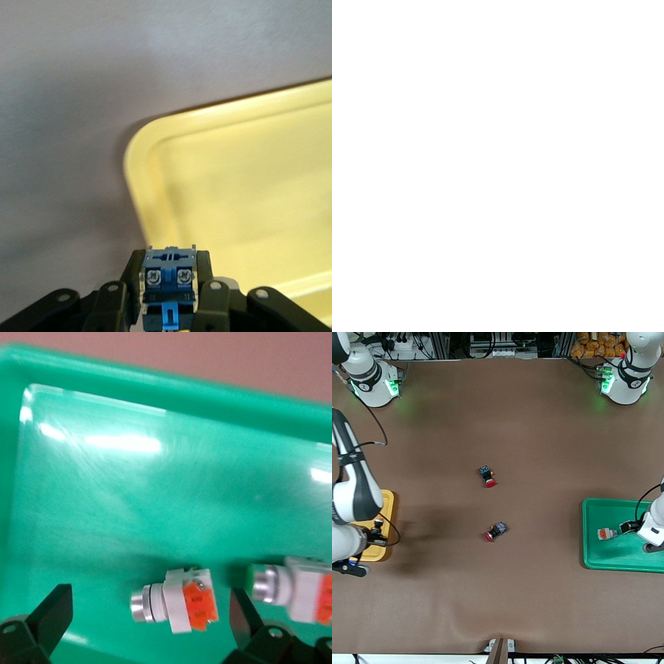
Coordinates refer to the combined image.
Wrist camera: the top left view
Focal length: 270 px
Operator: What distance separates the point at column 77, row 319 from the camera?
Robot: 0.107m.
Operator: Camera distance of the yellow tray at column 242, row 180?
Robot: 0.240m.
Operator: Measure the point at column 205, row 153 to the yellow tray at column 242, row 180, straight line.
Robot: 0.044m.
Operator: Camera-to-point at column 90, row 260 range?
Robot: 0.263m.
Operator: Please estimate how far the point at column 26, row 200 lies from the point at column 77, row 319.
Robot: 0.158m.
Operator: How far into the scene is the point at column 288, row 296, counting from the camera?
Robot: 0.295m.
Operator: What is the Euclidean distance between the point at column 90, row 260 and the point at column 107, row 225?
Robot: 0.043m.
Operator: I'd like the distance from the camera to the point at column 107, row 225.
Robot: 0.250m.
